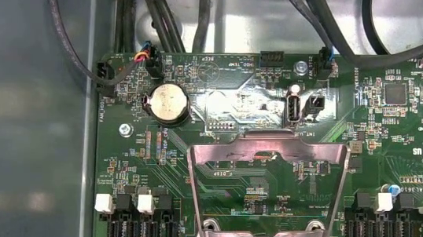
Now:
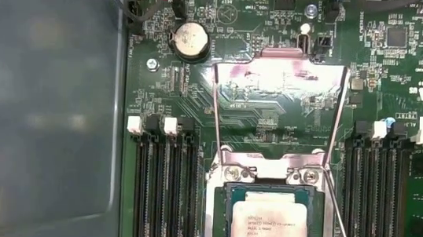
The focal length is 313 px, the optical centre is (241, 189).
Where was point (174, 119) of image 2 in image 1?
[149, 196]
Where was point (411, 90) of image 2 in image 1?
[415, 151]
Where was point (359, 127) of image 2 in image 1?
[361, 201]
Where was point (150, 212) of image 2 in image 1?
out of view
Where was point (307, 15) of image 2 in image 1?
[296, 72]
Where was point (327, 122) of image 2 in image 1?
[324, 189]
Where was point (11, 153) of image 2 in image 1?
out of view
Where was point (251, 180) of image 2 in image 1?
out of view
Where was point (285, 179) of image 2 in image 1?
out of view
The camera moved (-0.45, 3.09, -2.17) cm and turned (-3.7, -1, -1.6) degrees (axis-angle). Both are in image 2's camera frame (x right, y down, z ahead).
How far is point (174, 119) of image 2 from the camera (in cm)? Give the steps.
In image 1: (149, 196)
Lens distortion: small
Corrected for the turn = (149, 196) rotated by (3.7, 1, 1.6) degrees = (155, 173)
Parallax in y = 173 − 119 = 54 px
Pixels from centre = 173 − 189 = -16 px
Depth = (focal length × move down − pixels from centre × move ahead) ÷ parallax = (313 × 3.09 − (-16) × (-2.17)) ÷ 54 = (967.17 − 34.72) ÷ 54 = 932.45 ÷ 54 = 17.3 cm
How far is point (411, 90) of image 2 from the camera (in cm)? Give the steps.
In image 1: (415, 151)
Lens distortion: small
Corrected for the turn = (415, 151) rotated by (3.7, 1, 1.6) degrees = (425, 135)
Parallax in y = 135 − 90 = 45 px
Pixels from centre = 135 − 189 = -54 px
Depth = (focal length × move down − pixels from centre × move ahead) ÷ parallax = (313 × 3.09 − (-54) × (-2.17)) ÷ 45 = (967.17 − 117.18) ÷ 45 = 849.99 ÷ 45 = 18.9 cm
